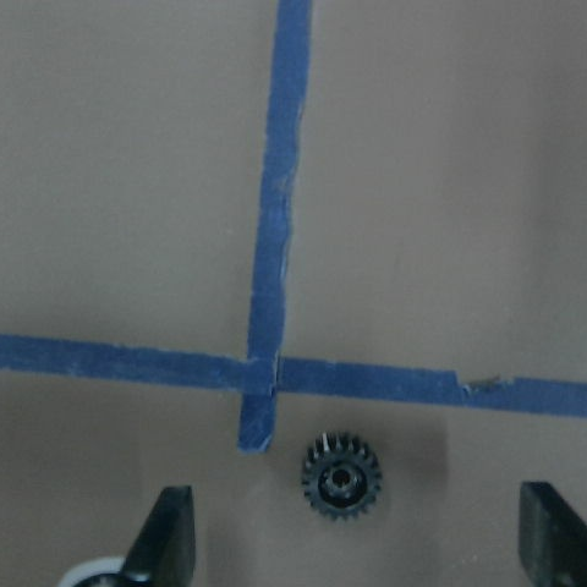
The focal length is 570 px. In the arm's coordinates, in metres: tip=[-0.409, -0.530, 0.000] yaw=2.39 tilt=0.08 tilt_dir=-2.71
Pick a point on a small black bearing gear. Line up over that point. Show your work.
Small black bearing gear: pixel (343, 476)
Spot straight below the gripper: (352, 498)
Error right in the image ≈ -0.003 m
Error up in the image ≈ 0.006 m
Image right, in the arm's axes = (cos(yaw), sin(yaw)) = (cos(2.39), sin(2.39)) = (-0.731, 0.683)
Image up, in the arm's axes = (-sin(yaw), cos(yaw)) = (-0.683, -0.731)
Move = error right * image right + error up * image up = -0.003 * (-0.731, 0.683) + 0.006 * (-0.683, -0.731) = (-0.002, -0.006) m
Goal = tip + move = (-0.409, -0.530) + (-0.002, -0.006) = (-0.411, -0.536) m
Length of the move = sqrt((-0.002)^2 + (-0.006)^2) = 0.006 m
Lined up to begin with (within 0.02 m)? 0.006 < 0.02, so yes
